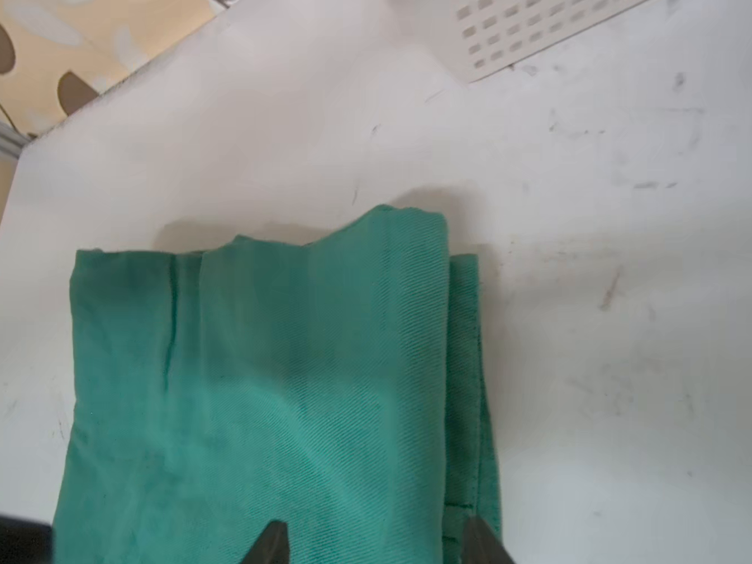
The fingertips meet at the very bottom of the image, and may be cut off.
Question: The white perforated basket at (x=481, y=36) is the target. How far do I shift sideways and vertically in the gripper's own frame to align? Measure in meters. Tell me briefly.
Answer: You'd move 0.063 m right and 0.127 m up.

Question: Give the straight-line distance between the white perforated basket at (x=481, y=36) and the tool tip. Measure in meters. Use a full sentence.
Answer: From the fingertips, the distance to the white perforated basket at (x=481, y=36) comes to 0.231 m.

